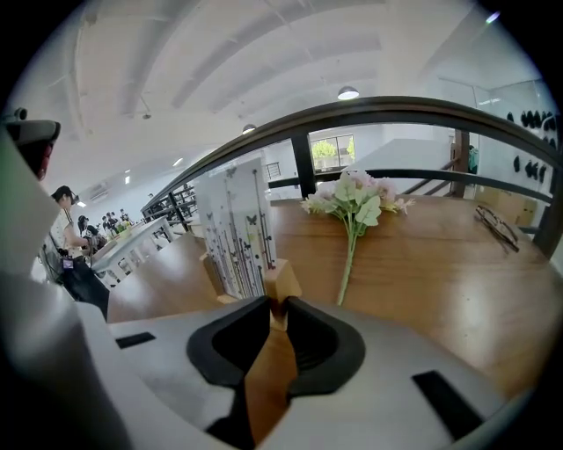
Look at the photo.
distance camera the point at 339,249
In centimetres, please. 17.8 cm
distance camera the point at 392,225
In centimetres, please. 18.7 cm
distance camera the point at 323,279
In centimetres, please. 14.3 cm
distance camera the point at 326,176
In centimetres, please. 43.5 cm
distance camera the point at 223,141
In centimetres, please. 411.9 cm
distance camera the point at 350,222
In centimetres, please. 19.3 cm
